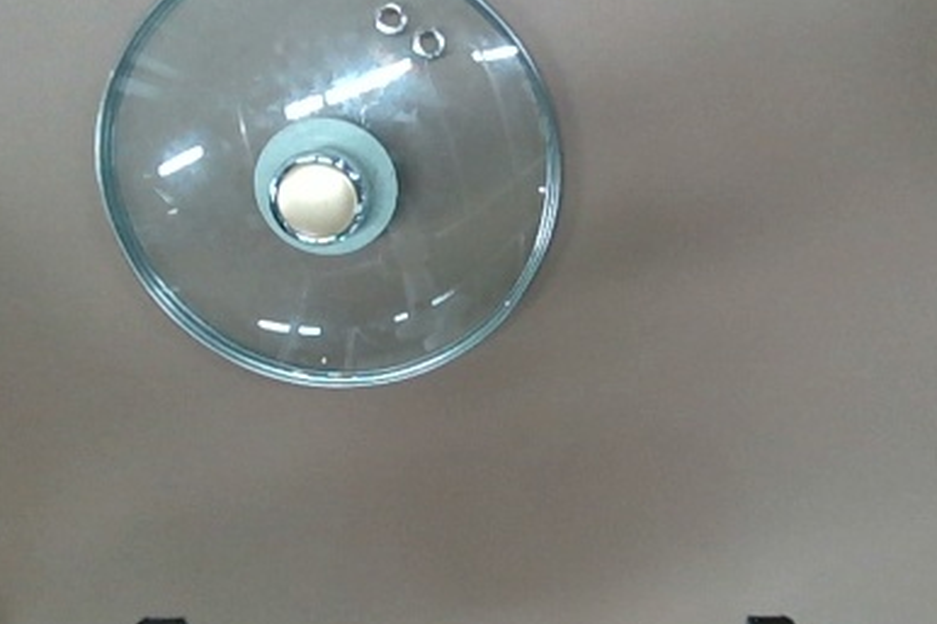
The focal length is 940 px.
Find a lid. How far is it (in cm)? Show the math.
Location: (326, 193)
Edges: (122, 58), (536, 265)
Span in pixels = sqrt((536 - 122)**2 + (265 - 58)**2) = 463 px
Physical span ~ 23.6 cm
Depth = focal length * physical span / span in pixels = 940 * 23.6 / 463 = 47.9 cm
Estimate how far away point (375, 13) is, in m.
0.467
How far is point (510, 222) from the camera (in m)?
0.508
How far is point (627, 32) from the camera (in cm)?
48.0
